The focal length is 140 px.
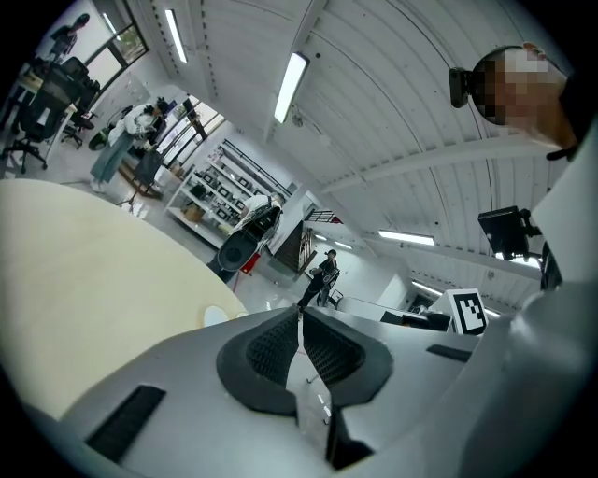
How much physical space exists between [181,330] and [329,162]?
3247 mm

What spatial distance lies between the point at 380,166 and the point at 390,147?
36.7cm

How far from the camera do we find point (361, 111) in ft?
4.476

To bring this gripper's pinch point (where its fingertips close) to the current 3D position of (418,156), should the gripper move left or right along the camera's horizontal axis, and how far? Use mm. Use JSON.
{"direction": "right", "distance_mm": 1436}

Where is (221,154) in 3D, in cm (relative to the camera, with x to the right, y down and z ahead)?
(-189.5, -202.2, 286.2)

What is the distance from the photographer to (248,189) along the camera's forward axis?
114.22 inches

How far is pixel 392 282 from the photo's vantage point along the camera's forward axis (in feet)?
13.320

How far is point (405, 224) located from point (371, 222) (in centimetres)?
107.8

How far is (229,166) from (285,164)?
141.1cm

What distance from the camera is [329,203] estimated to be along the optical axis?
3.987 metres

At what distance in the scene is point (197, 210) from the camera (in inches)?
100.66

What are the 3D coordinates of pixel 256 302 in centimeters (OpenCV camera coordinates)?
(-73.7, 108.8, 218.5)

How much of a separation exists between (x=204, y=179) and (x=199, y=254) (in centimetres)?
163.1

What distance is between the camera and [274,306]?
248.6 cm

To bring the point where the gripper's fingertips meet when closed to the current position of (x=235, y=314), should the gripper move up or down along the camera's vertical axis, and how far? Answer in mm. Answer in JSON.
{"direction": "down", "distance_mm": 243}

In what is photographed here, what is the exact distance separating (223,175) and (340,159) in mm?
2457

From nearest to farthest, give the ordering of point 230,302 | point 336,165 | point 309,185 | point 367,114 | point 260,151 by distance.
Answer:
point 230,302 → point 367,114 → point 336,165 → point 309,185 → point 260,151

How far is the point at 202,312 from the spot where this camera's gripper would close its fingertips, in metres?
0.452

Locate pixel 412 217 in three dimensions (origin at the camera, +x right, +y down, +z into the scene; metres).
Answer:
(2.237, -0.403, 2.384)

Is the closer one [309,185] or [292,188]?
[309,185]

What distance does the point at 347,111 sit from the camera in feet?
4.876

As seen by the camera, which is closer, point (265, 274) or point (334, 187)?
point (334, 187)

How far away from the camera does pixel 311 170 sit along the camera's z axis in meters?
3.498

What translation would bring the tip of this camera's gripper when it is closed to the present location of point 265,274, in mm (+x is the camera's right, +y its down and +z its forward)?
(-971, 973, 3679)

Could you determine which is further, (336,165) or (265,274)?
(265,274)

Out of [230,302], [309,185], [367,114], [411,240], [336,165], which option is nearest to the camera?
[230,302]

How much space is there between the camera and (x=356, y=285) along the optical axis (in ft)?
16.244
